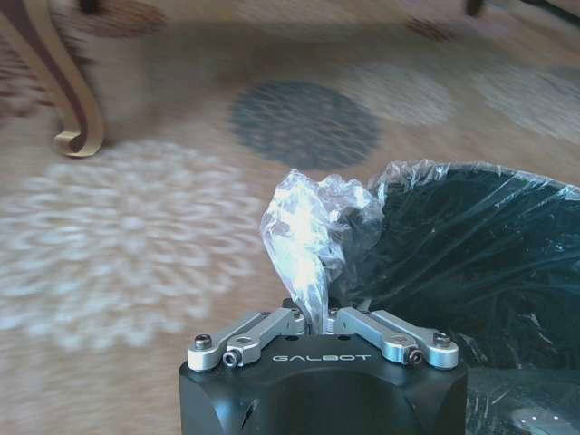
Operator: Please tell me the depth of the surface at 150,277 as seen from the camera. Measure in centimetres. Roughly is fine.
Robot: 55 cm
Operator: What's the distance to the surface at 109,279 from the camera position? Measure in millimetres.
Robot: 540 mm
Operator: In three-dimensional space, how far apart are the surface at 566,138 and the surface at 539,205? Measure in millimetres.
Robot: 997 mm
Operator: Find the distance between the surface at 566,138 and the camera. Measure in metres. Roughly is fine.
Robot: 0.98 m
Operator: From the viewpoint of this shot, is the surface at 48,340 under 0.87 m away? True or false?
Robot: true
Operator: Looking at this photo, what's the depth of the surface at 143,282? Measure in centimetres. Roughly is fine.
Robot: 54 cm
